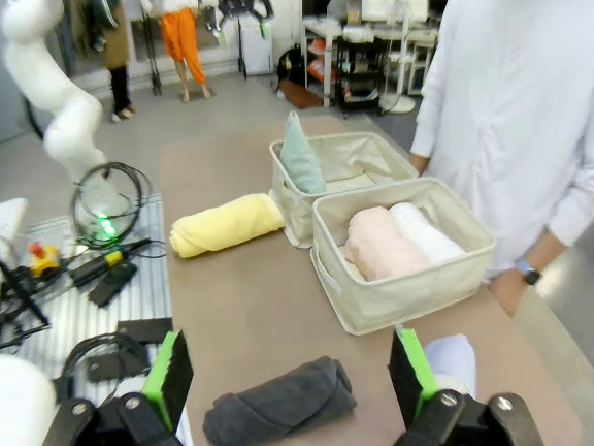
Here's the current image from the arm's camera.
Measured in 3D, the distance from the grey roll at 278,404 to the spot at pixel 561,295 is 197 cm.
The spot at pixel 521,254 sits 69 cm from the camera.
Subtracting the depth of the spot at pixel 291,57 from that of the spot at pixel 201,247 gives -290 cm.
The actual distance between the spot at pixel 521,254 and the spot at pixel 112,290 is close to 96 cm.
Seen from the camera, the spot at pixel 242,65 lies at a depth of 400 cm.
